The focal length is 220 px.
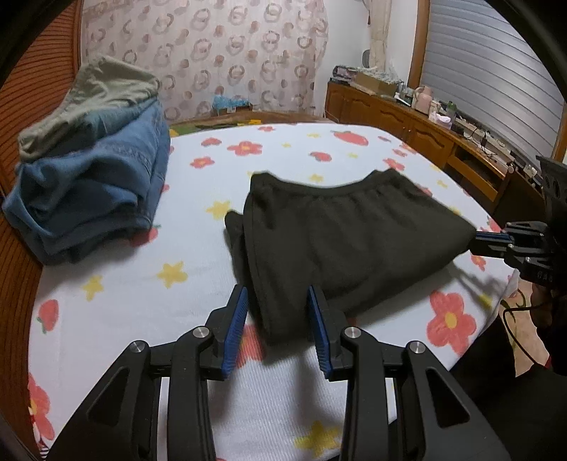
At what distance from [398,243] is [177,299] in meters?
0.172

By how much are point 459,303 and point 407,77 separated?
2146mm

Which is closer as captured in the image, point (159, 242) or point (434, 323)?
point (434, 323)

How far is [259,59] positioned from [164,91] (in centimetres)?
91.3

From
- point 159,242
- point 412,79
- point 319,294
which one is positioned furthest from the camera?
point 412,79

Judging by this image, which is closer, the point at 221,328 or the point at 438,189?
the point at 221,328

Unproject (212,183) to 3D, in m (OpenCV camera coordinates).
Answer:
(-0.077, -0.064, 0.245)

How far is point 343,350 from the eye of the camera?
0.231 ft

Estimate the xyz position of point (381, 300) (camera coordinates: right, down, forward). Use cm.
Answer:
(7.4, 4.5, 13.9)

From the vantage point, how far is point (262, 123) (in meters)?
1.170

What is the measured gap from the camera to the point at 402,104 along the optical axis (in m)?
1.317

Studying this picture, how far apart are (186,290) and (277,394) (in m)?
0.097

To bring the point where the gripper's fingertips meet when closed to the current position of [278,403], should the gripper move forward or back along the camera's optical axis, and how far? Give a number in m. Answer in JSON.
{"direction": "back", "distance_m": 0.029}

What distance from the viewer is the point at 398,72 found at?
4.466 feet

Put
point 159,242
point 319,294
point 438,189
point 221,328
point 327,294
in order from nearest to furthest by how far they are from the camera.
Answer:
point 221,328 < point 319,294 < point 327,294 < point 159,242 < point 438,189

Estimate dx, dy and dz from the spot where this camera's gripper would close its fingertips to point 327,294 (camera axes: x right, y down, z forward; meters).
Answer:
(0.031, 0.000, 0.000)

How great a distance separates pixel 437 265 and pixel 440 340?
6.4 centimetres

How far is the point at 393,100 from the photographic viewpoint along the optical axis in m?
1.364

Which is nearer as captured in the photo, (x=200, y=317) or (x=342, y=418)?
(x=342, y=418)

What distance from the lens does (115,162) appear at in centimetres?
13.3

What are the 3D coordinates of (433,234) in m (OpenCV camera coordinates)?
(0.134, -0.003, 0.154)

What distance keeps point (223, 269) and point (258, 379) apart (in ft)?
0.286

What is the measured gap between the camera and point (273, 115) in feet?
4.373

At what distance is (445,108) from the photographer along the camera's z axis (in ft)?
3.663

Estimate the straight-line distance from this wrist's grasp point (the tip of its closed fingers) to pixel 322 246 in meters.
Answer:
0.048

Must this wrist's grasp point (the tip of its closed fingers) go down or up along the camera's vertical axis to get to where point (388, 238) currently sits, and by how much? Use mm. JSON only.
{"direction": "up", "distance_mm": 34}

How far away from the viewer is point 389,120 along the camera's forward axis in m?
1.338
